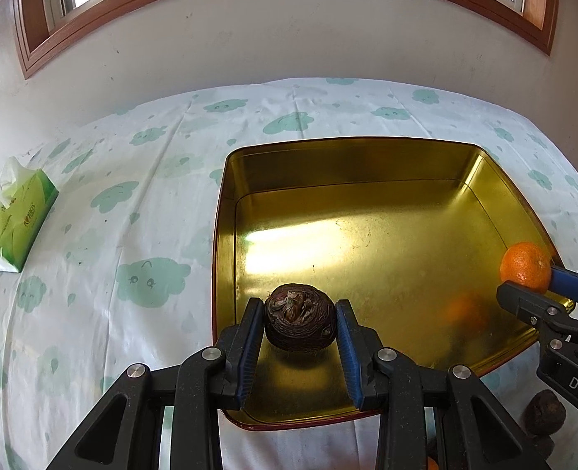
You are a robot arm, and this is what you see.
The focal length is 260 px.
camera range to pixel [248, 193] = 21 centimetres
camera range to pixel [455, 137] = 28 centimetres
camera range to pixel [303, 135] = 28 centimetres
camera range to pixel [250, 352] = 8 centimetres
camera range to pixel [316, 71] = 48 centimetres
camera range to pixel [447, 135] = 28 centimetres
